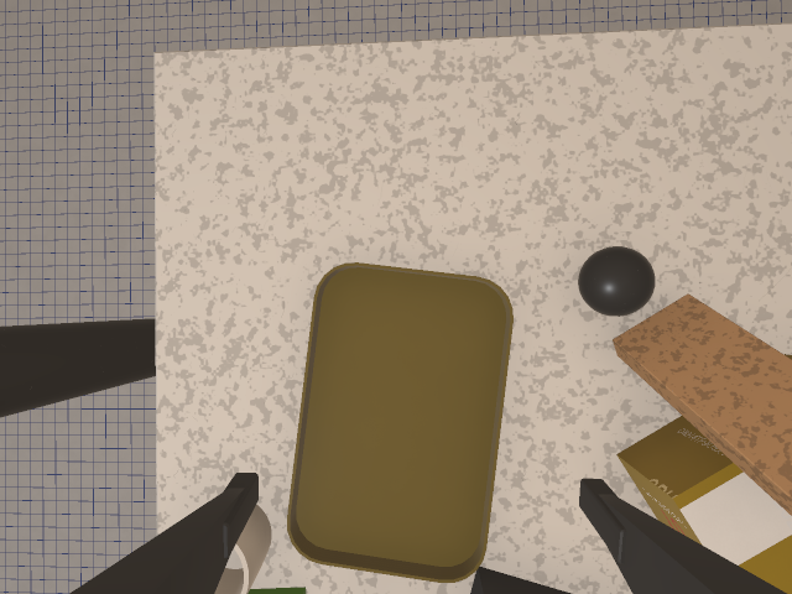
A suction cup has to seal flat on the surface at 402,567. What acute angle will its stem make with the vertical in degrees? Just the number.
88
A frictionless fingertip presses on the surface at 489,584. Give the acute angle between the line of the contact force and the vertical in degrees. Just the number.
90
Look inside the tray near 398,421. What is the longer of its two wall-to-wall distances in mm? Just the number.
177
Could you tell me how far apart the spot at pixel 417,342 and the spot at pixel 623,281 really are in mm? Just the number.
120
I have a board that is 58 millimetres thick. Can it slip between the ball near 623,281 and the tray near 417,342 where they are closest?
no
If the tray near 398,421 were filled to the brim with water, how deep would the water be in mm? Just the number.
14
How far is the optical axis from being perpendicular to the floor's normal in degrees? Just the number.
87
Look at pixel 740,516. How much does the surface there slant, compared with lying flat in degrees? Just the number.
0
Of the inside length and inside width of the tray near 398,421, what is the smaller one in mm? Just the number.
115
